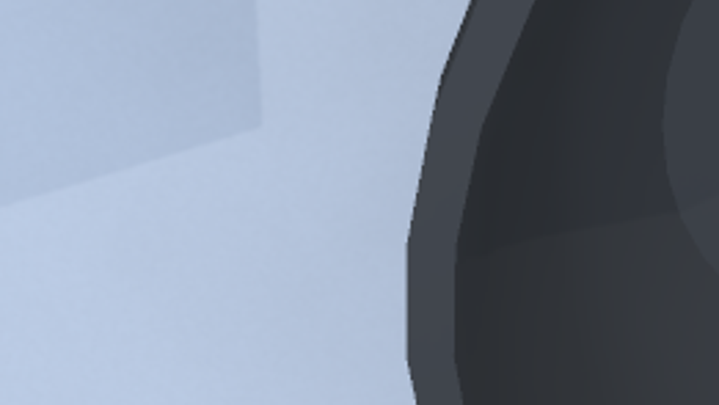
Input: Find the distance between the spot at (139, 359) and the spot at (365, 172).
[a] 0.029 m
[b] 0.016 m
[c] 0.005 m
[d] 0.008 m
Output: [a] 0.029 m
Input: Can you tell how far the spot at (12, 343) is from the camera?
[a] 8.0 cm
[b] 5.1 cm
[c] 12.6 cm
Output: [c] 12.6 cm
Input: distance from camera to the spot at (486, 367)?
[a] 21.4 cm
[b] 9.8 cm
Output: [b] 9.8 cm
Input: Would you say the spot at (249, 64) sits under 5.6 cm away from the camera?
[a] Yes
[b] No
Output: [b] No
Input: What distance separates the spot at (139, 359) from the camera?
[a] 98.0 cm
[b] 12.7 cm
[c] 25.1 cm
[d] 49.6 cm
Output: [b] 12.7 cm
